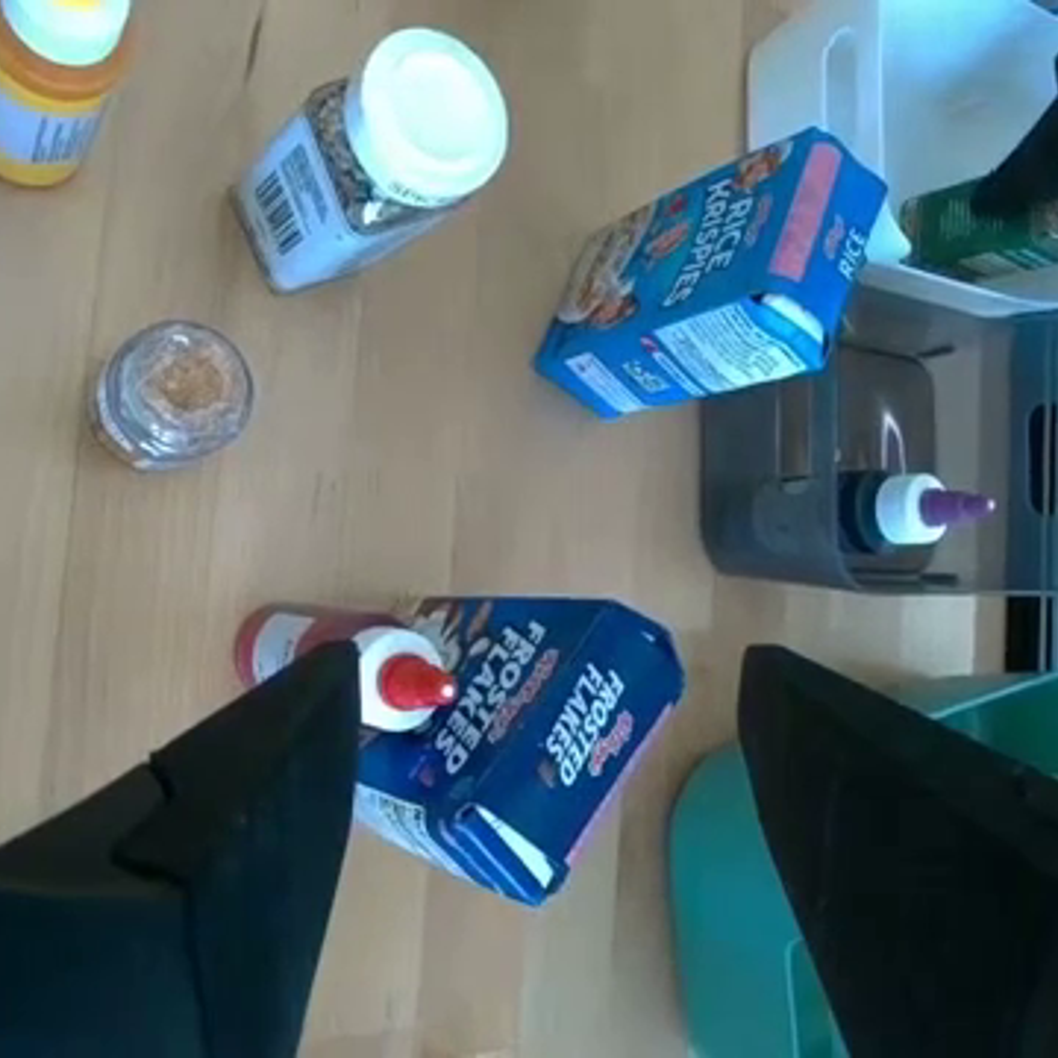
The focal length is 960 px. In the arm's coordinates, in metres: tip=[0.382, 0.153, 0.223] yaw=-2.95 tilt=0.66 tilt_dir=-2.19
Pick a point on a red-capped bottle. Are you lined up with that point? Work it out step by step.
Red-capped bottle: at (404, 680)
Where the gripper would land if it went straight down: (154, 628)
Offset right in the image ≈ 0.046 m
Offset up in the image ≈ -0.011 m
Image right, in the arm's axes = (cos(yaw), sin(yaw)) = (cos(-2.95), sin(-2.95)) = (-0.982, -0.190)
Image up, in the arm's axes = (-sin(yaw), cos(yaw)) = (0.190, -0.982)
Move = offset right · image right + offset up · image up = 0.046 · (-0.982, -0.190) + (-0.011) · (0.190, -0.982) = (-0.047, 0.002) m
Target = tip + move = (0.382, 0.153) + (-0.047, 0.002) = (0.335, 0.155) m
Distance to move = √((-0.047)² + 0.002²) = 0.047 m
Lined up (within 0.02 m)? 0.047 ≥ 0.02, so no
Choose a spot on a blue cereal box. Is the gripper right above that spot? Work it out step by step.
Blue cereal box: at (521, 739)
Where the gripper would land if it went straight down: (154, 628)
Offset right in the image ≈ 0.069 m
Offset up in the image ≈ -0.026 m
Image right, in the arm's axes = (cos(yaw), sin(yaw)) = (cos(-2.95), sin(-2.95)) = (-0.982, -0.190)
Image up, in the arm's axes = (-sin(yaw), cos(yaw)) = (0.190, -0.982)
Move = offset right · image right + offset up · image up = 0.069 · (-0.982, -0.190) + (-0.026) · (0.190, -0.982) = (-0.073, 0.012) m
Target = tip + move = (0.382, 0.153) + (-0.073, 0.012) = (0.309, 0.165) m
Distance to move = √((-0.073)² + 0.012²) = 0.074 m
Lined up (within 0.02 m)? 0.074 ≥ 0.02, so no
